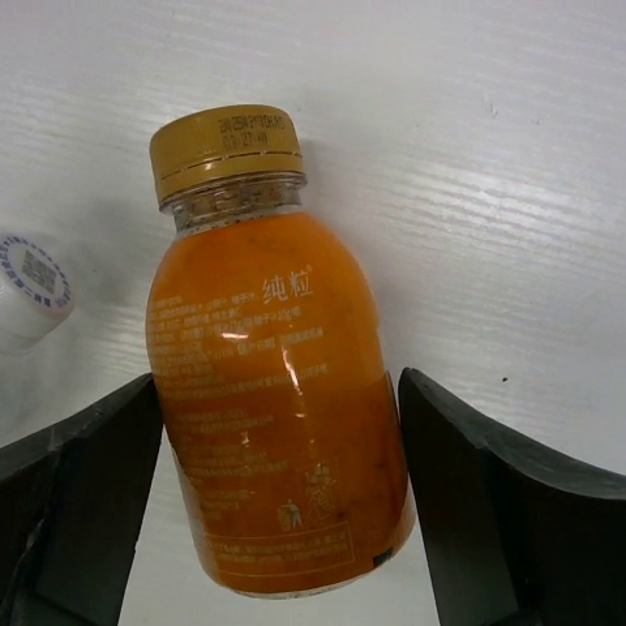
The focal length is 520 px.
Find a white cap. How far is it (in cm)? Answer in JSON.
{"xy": [5, 290], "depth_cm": 13.5}
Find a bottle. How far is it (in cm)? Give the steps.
Position in the image: (273, 381)
Edge pixels: (223, 109), (311, 593)
Size in the image = sqrt((311 - 223)^2 + (593 - 109)^2) = 492 px
Real size ≈ 10.8 cm
Depth = focal length * real size / size in the image = 520 * 10.8 / 492 = 11.4 cm
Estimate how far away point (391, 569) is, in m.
0.191
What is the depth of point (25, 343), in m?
0.145
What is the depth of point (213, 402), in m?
0.111
